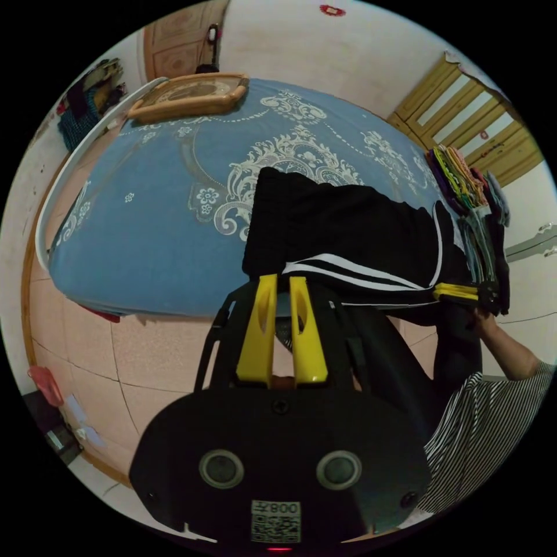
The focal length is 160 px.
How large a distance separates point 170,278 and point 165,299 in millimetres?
34

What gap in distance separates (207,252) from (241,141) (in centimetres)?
28.6

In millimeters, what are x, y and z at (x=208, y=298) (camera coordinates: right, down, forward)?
(-110, 23, 234)

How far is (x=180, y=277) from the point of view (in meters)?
0.221

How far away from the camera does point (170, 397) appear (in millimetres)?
573

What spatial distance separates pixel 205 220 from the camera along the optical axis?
24.1 cm

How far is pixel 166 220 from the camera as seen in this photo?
0.225 m

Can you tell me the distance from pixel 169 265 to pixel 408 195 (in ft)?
2.266

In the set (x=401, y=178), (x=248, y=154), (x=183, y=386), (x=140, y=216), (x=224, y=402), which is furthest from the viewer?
(x=183, y=386)

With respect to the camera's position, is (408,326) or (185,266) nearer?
(185,266)

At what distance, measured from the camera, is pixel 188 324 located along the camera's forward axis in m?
0.672

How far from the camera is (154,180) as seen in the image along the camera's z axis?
0.749 feet

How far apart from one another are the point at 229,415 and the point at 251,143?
17.70 inches

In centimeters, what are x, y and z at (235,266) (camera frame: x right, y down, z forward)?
(-7.0, -2.7, 24.2)

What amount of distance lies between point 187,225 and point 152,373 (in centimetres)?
79.5

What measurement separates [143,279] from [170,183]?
0.188 meters

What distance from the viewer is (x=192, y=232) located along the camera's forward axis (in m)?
0.233

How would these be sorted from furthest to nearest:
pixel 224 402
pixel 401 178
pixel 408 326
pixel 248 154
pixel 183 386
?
pixel 408 326, pixel 183 386, pixel 401 178, pixel 248 154, pixel 224 402

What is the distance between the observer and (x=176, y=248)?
0.734 feet

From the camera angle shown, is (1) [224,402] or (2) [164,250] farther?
(2) [164,250]

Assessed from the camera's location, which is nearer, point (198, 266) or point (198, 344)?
point (198, 266)

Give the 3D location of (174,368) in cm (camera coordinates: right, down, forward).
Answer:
(-50.3, 40.1, 61.4)

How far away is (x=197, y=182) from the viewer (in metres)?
0.248
